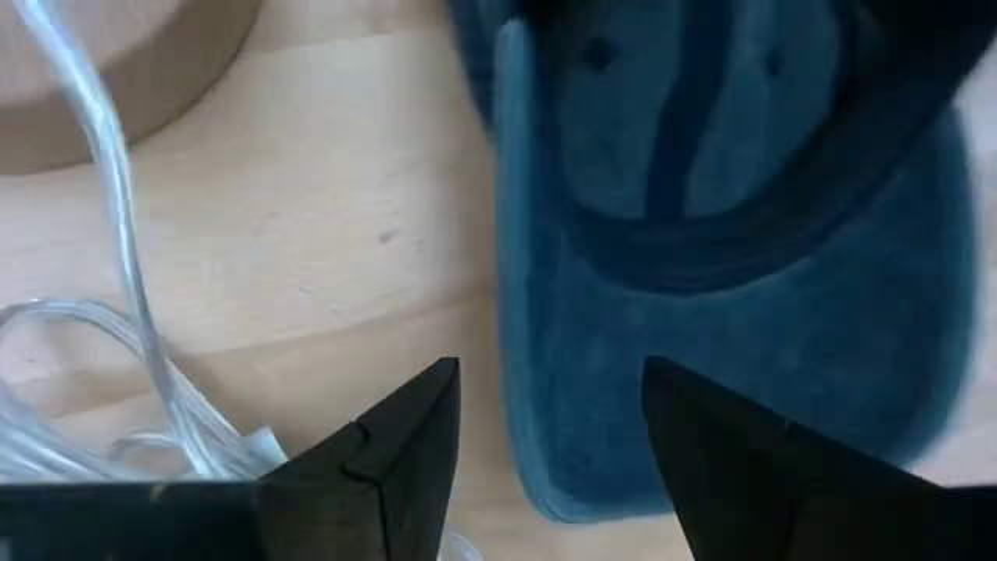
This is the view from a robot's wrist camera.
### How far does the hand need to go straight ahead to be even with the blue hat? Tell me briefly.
82 mm in the pointing direction.

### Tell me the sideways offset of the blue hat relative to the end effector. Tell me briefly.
For the blue hat: 72 mm to the right.

